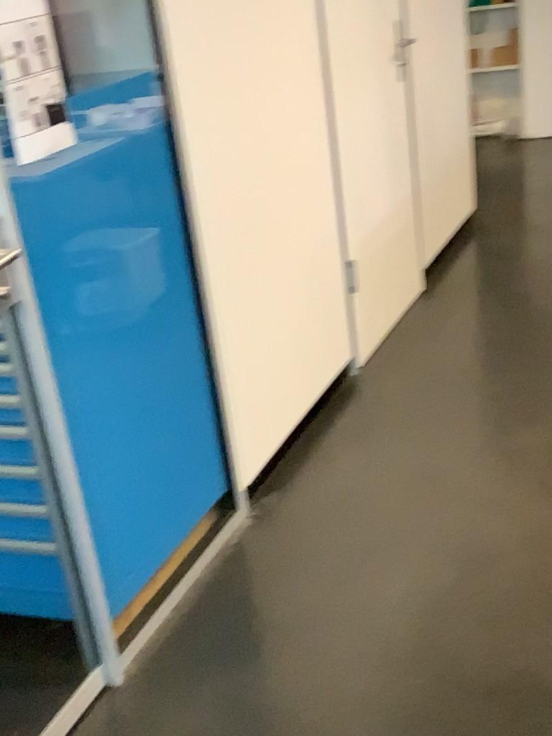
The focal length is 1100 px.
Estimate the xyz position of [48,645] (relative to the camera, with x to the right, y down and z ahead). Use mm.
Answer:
(-563, 685, 2684)

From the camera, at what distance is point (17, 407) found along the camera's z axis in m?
2.42

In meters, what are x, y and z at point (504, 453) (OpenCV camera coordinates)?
(0.70, 0.26, 3.35)

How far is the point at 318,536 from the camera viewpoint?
3.02 m

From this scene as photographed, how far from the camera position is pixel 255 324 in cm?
324

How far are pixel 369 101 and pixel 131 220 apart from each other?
5.86 ft

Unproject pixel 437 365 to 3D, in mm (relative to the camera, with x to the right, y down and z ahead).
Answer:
(599, -8, 4093)

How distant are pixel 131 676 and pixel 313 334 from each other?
1.52 m

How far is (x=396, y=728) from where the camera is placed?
224 centimetres

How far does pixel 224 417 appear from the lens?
3083 millimetres

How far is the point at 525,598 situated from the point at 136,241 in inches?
50.0

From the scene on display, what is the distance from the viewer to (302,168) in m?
3.56

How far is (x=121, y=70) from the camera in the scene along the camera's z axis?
273 centimetres

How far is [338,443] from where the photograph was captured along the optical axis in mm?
3578

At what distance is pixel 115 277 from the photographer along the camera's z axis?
2552 millimetres

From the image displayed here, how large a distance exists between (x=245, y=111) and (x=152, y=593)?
1.37 metres
